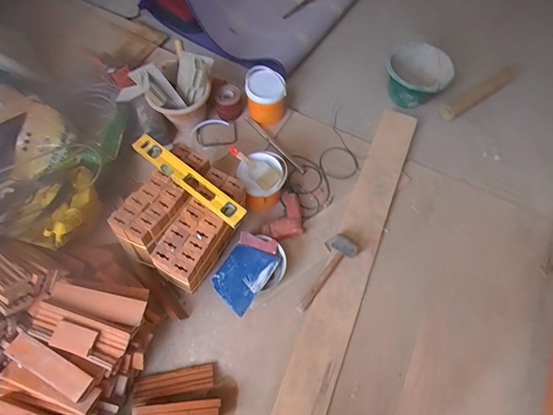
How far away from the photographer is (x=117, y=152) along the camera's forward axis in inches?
49.29

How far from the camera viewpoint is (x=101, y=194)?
1.20 m

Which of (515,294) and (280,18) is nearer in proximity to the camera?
(515,294)

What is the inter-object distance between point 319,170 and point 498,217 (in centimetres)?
69.9

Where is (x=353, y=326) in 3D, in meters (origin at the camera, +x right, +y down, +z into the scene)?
(0.245, 0.376, 1.109)

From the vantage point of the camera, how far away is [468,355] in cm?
107.1

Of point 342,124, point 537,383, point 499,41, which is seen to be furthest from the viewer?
point 499,41

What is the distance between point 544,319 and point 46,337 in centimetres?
147.7

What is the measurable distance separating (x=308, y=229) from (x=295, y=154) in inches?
13.44

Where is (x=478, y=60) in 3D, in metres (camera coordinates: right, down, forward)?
(0.996, -0.722, 1.724)

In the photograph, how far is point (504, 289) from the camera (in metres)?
1.21

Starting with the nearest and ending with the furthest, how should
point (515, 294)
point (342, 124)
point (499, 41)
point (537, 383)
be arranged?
point (537, 383) < point (515, 294) < point (342, 124) < point (499, 41)

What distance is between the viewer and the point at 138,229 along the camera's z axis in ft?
3.29

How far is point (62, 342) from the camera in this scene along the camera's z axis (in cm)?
86.0

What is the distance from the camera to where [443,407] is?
1.02 m

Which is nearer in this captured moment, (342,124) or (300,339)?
(300,339)

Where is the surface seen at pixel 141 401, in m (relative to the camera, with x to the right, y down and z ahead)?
(-0.384, 0.549, 0.992)

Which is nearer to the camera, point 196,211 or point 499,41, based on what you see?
point 196,211

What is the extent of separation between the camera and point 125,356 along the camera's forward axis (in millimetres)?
947

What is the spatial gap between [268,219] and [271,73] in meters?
0.56

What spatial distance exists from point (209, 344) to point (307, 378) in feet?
1.03

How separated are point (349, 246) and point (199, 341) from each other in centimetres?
56.7

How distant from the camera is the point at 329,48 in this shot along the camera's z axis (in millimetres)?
1695
